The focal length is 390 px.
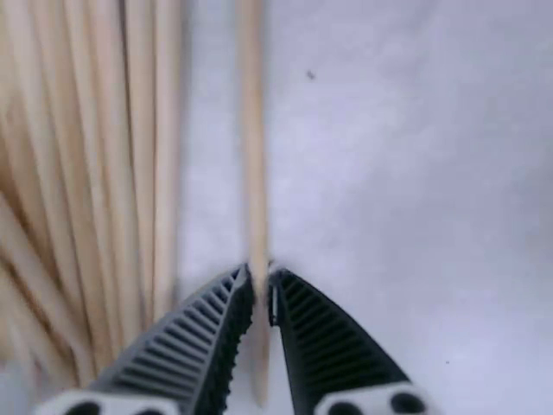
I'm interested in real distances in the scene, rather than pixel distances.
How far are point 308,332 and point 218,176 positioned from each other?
0.169ft

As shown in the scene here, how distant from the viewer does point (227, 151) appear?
0.12 m

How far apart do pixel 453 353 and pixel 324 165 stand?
103mm

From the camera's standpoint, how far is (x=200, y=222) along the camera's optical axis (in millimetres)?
127

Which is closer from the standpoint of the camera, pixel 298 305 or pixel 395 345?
pixel 298 305

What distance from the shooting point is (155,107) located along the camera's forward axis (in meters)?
0.11

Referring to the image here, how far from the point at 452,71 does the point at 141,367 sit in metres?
0.10

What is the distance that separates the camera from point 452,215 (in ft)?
0.40

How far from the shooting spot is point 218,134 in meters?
0.11

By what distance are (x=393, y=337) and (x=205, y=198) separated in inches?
3.57

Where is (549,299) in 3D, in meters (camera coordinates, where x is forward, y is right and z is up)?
(0.146, 0.105, -0.036)

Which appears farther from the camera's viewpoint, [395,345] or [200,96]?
[395,345]

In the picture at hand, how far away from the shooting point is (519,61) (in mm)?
100

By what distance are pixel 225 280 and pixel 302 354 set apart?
0.119ft

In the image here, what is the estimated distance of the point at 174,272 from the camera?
0.13 metres

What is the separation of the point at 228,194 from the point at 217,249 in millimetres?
22

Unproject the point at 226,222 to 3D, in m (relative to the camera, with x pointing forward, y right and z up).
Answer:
(0.127, -0.013, -0.007)

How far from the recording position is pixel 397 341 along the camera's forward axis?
6.02 inches

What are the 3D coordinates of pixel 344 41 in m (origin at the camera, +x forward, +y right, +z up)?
(0.095, 0.018, 0.039)

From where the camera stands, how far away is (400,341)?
15.3 centimetres
